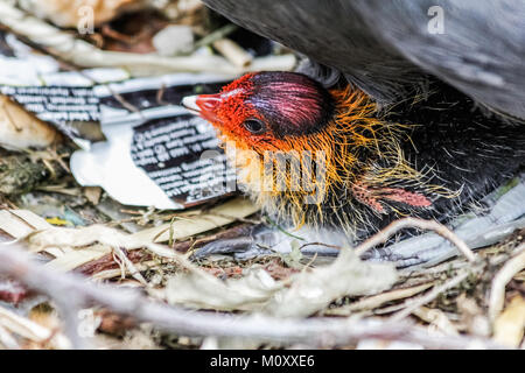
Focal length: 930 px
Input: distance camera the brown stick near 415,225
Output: Around 212mm.
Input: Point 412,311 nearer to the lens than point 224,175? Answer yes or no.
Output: Yes.
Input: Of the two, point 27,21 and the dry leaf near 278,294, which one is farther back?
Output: Point 27,21.
